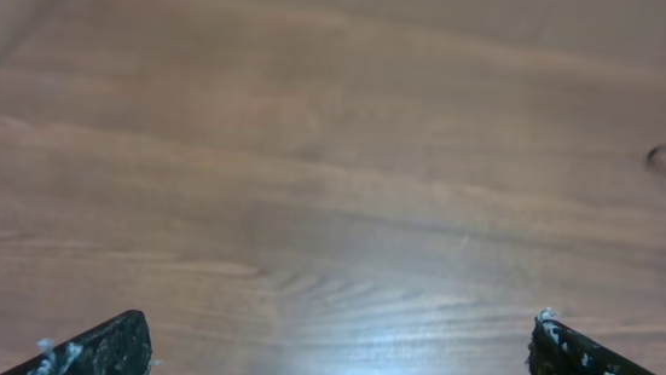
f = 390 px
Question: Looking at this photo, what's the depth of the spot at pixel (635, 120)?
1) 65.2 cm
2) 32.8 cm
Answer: 1

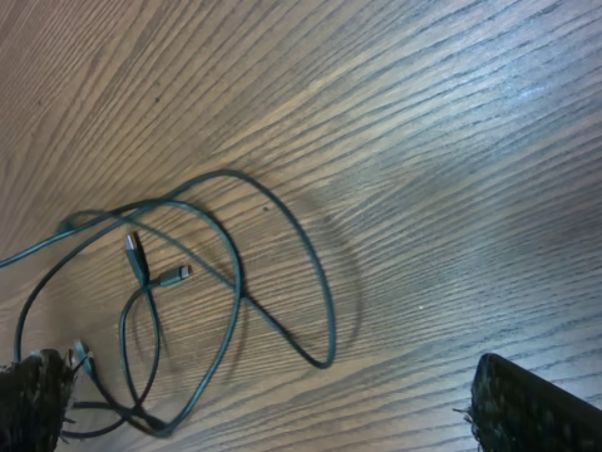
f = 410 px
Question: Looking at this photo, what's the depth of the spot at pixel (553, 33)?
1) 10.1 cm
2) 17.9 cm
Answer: 2

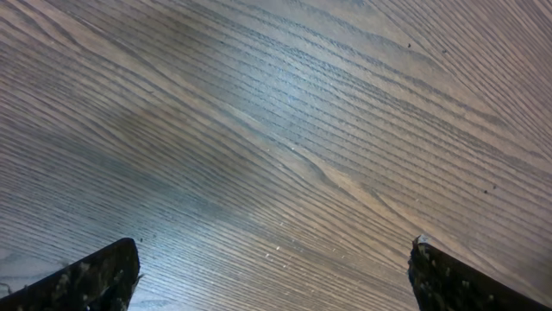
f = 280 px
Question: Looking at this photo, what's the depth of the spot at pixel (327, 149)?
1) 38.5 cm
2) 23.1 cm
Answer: 2

